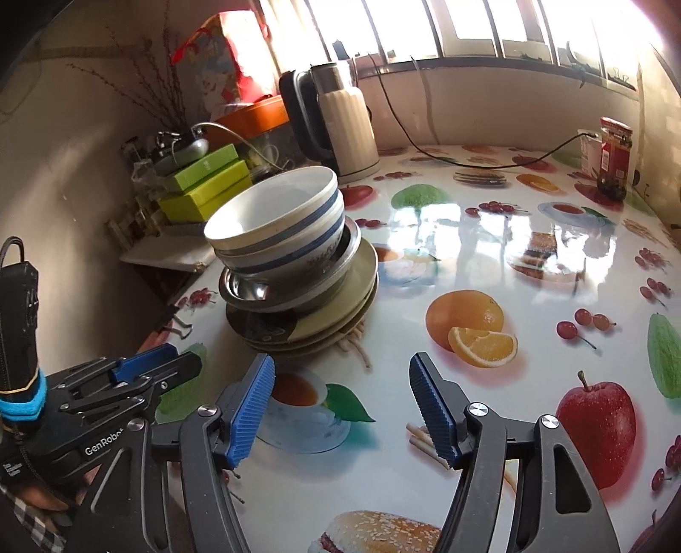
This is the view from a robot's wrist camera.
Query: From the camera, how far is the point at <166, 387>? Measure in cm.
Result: 13.4
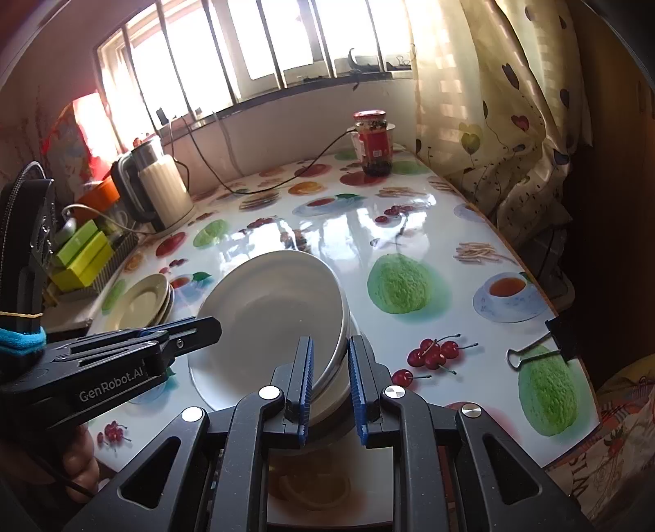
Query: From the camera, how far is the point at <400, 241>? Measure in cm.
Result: 32.2
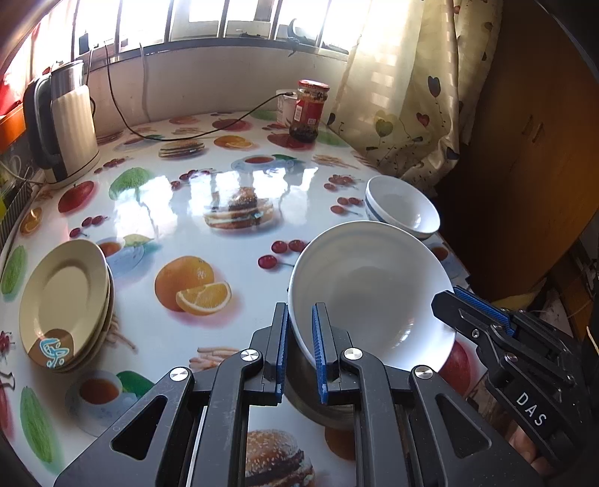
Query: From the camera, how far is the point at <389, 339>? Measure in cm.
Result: 14.6
